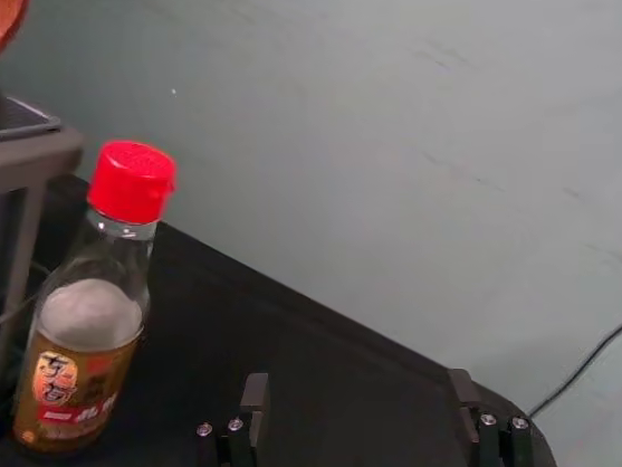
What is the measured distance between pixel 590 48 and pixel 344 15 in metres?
0.336

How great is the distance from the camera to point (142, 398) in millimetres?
290

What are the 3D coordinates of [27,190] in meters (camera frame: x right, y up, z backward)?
(-0.113, 0.017, -0.178)

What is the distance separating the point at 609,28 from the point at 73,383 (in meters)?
0.697

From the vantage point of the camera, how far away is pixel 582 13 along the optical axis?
55.3 centimetres

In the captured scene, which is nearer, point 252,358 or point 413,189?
point 252,358

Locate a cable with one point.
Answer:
[589,362]

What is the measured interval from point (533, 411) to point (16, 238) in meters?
0.861

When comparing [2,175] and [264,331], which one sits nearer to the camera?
[2,175]

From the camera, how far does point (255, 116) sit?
0.695 m

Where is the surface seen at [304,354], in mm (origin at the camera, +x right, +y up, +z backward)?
(-6, -105, -386)

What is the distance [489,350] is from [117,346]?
2.325 ft

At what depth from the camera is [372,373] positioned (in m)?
0.405

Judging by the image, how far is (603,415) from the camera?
76.7cm

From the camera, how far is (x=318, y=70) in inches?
25.61

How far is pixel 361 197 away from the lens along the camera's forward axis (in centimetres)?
71.1

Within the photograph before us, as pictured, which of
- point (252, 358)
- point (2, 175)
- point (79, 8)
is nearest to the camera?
point (2, 175)

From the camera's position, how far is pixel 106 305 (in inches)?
7.86
